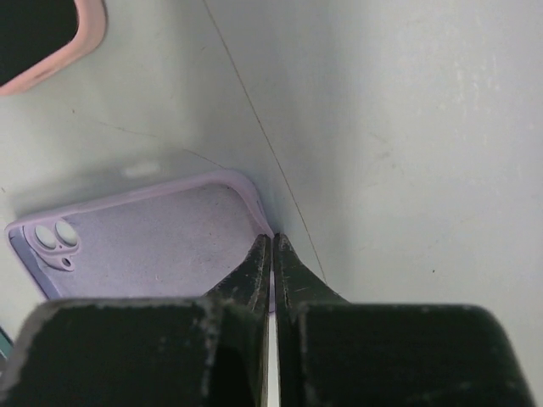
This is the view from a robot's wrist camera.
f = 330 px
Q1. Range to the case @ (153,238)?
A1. around 17.2 centimeters

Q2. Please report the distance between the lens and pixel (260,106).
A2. around 13.0 centimeters

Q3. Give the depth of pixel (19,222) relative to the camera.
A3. around 18.6 centimeters

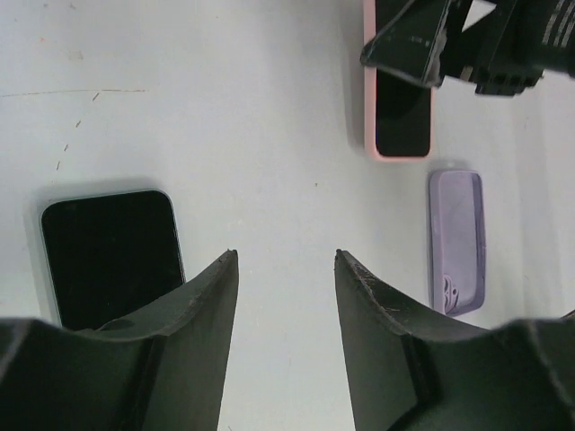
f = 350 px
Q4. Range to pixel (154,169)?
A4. around 21.9 centimeters

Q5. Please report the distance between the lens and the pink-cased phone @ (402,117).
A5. around 29.1 centimeters

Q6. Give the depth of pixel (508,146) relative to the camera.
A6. around 42.0 centimeters

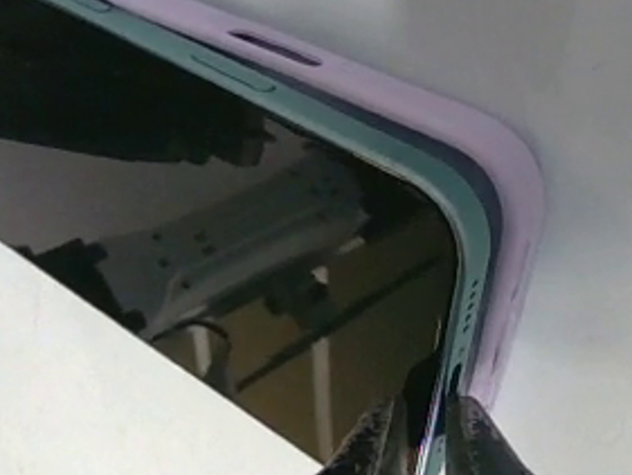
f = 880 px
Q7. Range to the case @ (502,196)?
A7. around 14.2 centimeters

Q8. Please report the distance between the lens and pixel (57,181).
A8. around 20.5 centimeters

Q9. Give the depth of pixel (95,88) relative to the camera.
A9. around 18.0 centimeters

